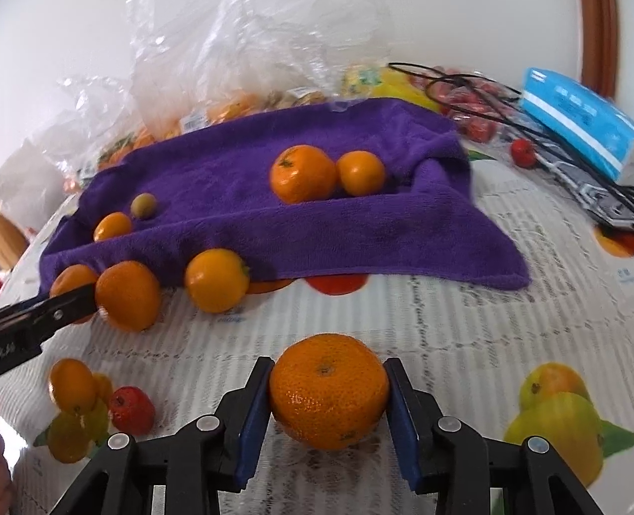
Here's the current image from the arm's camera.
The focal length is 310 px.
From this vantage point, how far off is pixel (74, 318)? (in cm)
13.6
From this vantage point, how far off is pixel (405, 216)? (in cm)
14.4
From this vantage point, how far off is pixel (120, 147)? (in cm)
38.8
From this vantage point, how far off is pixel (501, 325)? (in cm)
12.6
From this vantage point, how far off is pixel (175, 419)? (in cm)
11.9
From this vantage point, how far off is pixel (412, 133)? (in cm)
20.8
